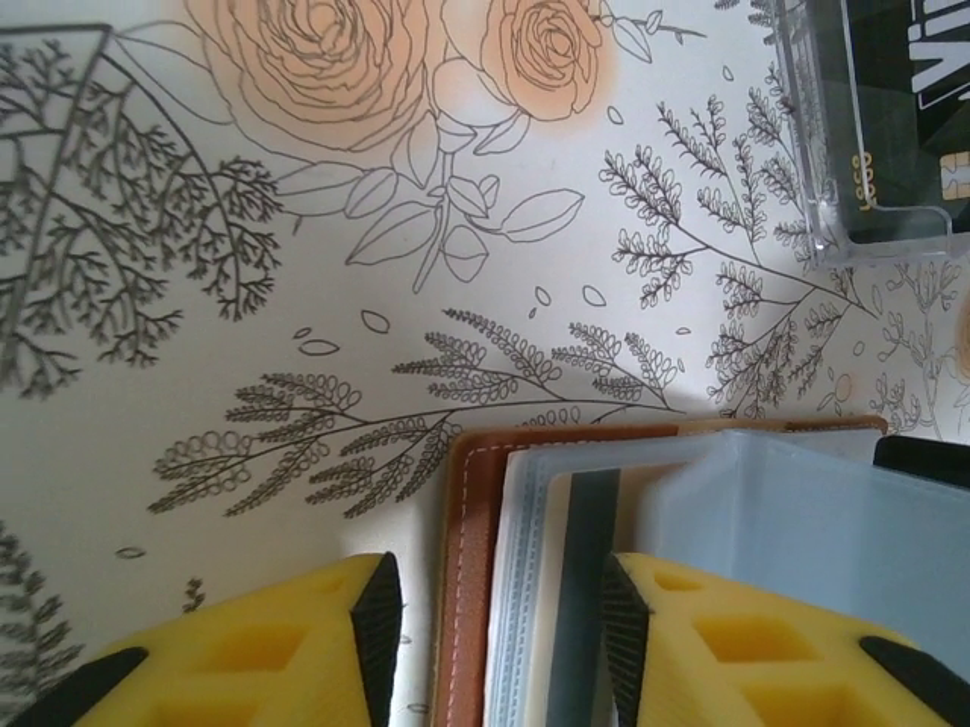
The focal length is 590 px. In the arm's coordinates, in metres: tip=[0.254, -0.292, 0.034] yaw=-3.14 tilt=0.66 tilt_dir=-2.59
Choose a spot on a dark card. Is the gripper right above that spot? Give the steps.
Dark card: at (894, 93)
Spot straight below the gripper: (466, 555)
Offset right in the picture ≈ 0.114 m
Offset up in the picture ≈ 0.092 m
Picture right, in the arm's axes = (cos(yaw), sin(yaw)) = (cos(-3.14), sin(-3.14)) = (-1.000, -0.002)
Picture up, in the arm's axes = (-sin(yaw), cos(yaw)) = (0.002, -1.000)
Move = offset right × picture right + offset up × picture up = 0.114 × (-1.000, -0.002) + 0.092 × (0.002, -1.000) = (-0.114, -0.092) m
Goal = tip + move = (0.254, -0.292) + (-0.114, -0.092) = (0.140, -0.384) m
Length of the move = √((-0.114)² + (-0.092)²) = 0.146 m
Lined up (within 0.02 m)? 0.146 ≥ 0.02, so no
